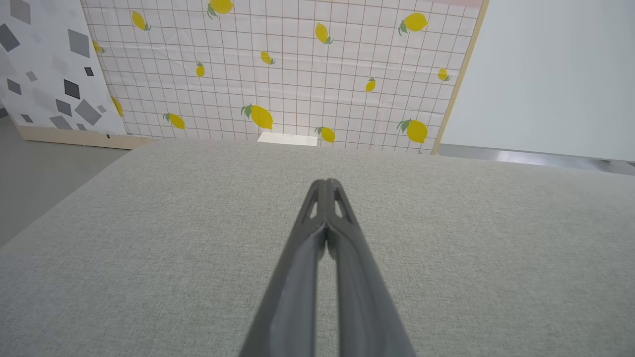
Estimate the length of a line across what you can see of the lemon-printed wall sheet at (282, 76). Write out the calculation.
Physical size ≈ 124.2 cm
Endpoints: (105, 76), (458, 76)
Apparent size = 458 − 105 = 353 px
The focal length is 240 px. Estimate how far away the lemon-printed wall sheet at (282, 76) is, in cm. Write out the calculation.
Distance from the camera = focal length × physical size ÷ apparent size = 240 × 124.2 ÷ 353 = 84.4 cm
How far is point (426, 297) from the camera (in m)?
0.196
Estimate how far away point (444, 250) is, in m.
0.236
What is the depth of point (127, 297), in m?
0.186
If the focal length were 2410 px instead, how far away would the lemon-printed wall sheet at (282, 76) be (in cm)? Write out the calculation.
Distance from the camera = focal length × physical size ÷ apparent size = 2410 × 124.2 ÷ 353 = 847.9 cm
